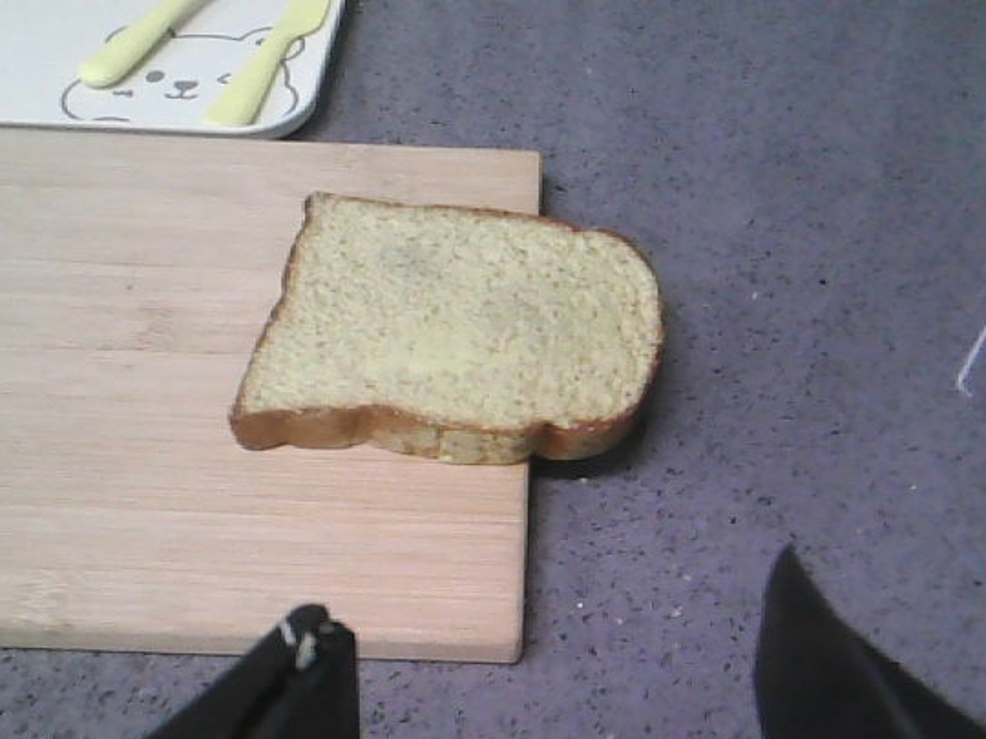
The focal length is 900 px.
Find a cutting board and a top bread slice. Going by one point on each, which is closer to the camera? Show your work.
Cutting board: pixel (119, 256), depth ~ 36.5 cm
Top bread slice: pixel (448, 333), depth ~ 32.2 cm
Compare the depths: 32.2 < 36.5
Answer: top bread slice
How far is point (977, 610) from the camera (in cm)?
29.6
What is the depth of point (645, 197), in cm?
42.1
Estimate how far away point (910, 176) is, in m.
0.435
